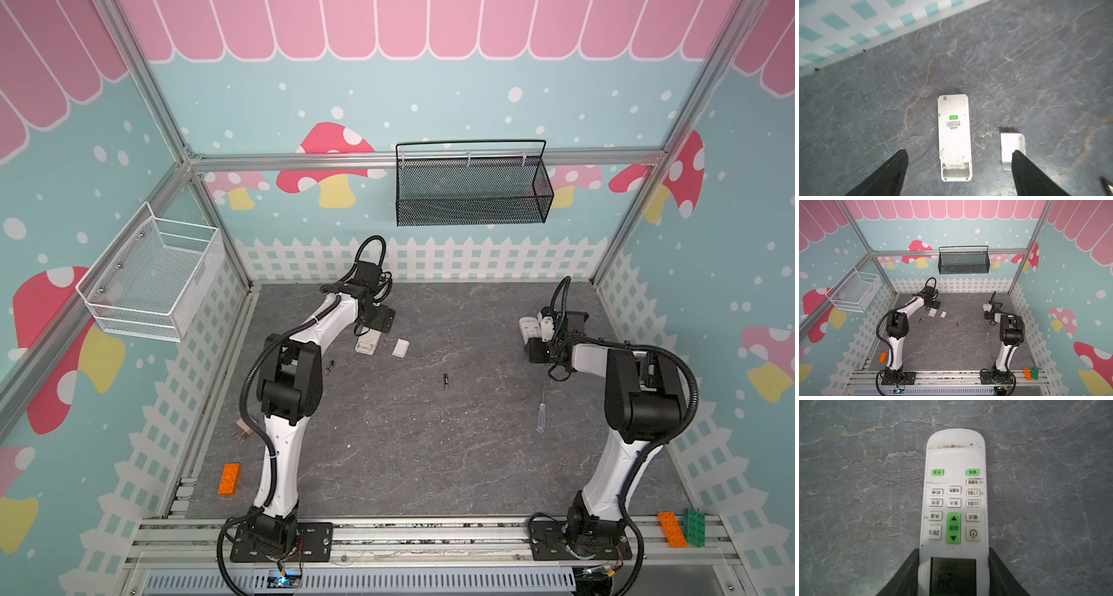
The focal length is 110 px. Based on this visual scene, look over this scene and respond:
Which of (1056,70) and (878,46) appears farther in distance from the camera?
(878,46)

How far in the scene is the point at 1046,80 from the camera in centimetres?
20.4

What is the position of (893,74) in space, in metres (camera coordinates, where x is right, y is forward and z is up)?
(-0.134, 0.228, 0.039)

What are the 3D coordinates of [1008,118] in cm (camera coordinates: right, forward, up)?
(9.2, 20.1, -4.1)

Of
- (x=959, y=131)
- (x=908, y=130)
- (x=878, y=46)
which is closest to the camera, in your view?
(x=959, y=131)

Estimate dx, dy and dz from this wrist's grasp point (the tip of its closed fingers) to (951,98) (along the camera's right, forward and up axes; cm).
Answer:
(-1.1, 10.1, 4.4)

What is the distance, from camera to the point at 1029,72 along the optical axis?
0.207m

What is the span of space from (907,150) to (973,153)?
0.126m

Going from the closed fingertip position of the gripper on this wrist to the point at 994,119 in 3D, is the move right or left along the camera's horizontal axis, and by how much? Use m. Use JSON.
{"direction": "right", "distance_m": 0.069}

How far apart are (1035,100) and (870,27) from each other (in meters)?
0.366

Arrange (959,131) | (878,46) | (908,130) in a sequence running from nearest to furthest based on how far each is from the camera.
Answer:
(959,131), (908,130), (878,46)

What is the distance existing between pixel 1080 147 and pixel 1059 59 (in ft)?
0.486

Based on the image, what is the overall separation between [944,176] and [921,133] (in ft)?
0.262

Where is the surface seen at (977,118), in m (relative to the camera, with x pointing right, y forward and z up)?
(0.037, 0.206, -0.042)

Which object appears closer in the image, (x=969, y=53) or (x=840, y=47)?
(x=969, y=53)

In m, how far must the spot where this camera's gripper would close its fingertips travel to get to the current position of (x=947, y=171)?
0.120

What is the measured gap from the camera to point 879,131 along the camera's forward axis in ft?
0.712

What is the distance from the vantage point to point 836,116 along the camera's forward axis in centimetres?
22.8

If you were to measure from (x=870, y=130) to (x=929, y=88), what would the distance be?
0.141 m

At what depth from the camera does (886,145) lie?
8.39 inches

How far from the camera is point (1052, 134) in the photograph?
19.3cm

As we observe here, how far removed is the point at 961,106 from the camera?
0.193 meters

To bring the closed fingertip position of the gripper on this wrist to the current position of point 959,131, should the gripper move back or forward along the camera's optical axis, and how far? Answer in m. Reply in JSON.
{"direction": "forward", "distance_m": 0.095}

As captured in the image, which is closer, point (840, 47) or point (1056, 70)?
point (1056, 70)

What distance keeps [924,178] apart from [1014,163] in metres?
0.181

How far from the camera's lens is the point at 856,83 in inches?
9.14

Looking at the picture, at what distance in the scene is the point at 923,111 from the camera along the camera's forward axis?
0.705ft
